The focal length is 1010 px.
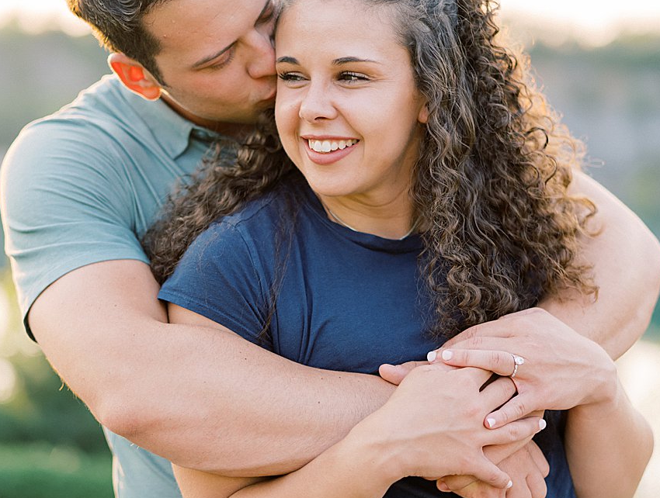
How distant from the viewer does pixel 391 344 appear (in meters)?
2.05

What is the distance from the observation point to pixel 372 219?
6.99ft

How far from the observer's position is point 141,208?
7.31ft

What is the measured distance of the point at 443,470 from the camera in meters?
1.89

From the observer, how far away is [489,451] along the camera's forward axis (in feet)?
6.51

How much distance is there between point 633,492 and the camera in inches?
91.8

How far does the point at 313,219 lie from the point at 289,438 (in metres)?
0.47

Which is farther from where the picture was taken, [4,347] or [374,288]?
[4,347]

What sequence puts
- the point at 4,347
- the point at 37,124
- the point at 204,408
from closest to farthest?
the point at 204,408 → the point at 37,124 → the point at 4,347

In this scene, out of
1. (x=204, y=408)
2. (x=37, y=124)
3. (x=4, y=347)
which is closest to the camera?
(x=204, y=408)

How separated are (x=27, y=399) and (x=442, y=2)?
9.53 meters

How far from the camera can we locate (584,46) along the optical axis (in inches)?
437

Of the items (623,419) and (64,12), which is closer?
(623,419)

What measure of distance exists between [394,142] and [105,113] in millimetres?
691

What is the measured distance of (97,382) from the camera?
1870 mm

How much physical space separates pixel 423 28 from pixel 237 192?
0.52 metres

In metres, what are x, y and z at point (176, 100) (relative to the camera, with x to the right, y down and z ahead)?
(-0.35, -0.34, 2.27)

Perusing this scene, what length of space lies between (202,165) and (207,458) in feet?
2.28

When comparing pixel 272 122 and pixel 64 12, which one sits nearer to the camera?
pixel 272 122

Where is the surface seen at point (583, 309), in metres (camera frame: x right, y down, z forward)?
(0.54, 0.13, 2.20)

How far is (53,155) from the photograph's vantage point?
6.84ft

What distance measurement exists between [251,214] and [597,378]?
2.53ft

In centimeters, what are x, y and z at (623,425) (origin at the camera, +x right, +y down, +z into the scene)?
(62, 37, 219)
